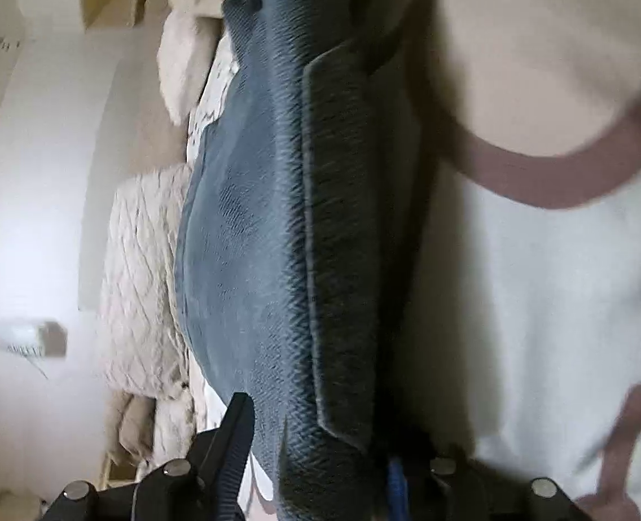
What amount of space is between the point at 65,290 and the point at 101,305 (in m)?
0.340

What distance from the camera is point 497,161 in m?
0.080

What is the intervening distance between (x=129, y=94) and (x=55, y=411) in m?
1.385

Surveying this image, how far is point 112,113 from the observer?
3.956 feet

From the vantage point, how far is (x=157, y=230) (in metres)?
0.856

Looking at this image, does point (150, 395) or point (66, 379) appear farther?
point (66, 379)

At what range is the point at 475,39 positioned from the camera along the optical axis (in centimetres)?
8.3

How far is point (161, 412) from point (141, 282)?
0.354m

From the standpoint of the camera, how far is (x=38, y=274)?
1030 mm

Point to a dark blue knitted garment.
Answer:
[268,265]

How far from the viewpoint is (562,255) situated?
0.063 meters

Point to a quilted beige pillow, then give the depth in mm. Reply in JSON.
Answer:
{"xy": [143, 277], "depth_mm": 854}

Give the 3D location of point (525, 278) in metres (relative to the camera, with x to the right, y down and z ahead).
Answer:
(0.049, 0.003, 0.072)

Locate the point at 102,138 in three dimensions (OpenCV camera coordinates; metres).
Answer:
(-0.898, -0.551, 1.185)

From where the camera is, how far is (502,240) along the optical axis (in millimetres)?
78

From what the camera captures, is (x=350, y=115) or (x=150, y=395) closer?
(x=350, y=115)

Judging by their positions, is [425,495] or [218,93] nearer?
[425,495]

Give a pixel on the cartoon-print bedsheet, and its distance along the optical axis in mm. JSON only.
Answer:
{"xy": [566, 294], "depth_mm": 62}

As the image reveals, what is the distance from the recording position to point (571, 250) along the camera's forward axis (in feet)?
0.200

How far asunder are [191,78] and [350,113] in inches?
34.72
